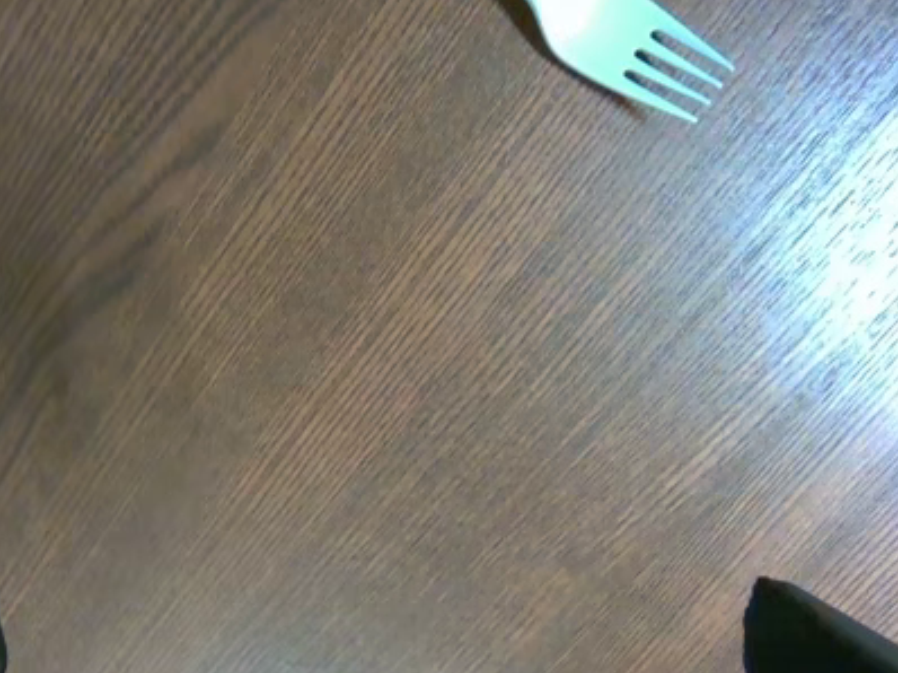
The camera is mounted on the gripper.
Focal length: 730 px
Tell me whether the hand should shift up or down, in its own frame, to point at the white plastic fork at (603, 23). up
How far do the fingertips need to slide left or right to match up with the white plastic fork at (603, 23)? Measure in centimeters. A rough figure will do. right by 7
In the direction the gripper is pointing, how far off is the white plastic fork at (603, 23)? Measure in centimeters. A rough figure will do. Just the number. 15
